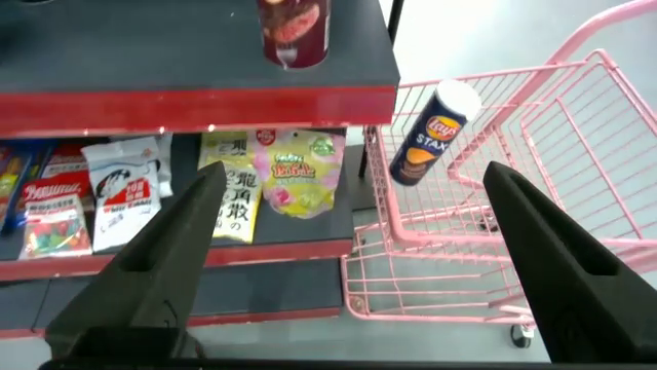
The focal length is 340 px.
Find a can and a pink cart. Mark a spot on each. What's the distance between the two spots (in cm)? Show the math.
Can: pixel (453, 107), depth ≈ 48.2 cm
Pink cart: pixel (453, 275), depth ≈ 115.6 cm
Gap in the image plane ≈ 49.2 cm
Depth gap = 115.6 - 48.2 = 67.4 cm
Straight-line distance = √(gap in the image plane² + depth gap²) = √(49.2² + 67.4²) = 83.4 cm
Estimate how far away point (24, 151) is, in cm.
72.1
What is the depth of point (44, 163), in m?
0.728
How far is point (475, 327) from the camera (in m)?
1.106
